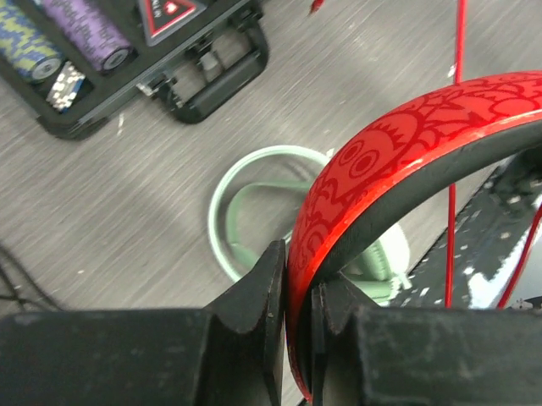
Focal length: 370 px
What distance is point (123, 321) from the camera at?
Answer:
Approximately 37 mm
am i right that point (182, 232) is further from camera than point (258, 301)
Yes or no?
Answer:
Yes
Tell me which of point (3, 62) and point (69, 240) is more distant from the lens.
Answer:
Point (69, 240)
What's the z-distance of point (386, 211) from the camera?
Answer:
Approximately 90 mm
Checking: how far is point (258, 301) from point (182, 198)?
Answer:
Approximately 352 mm
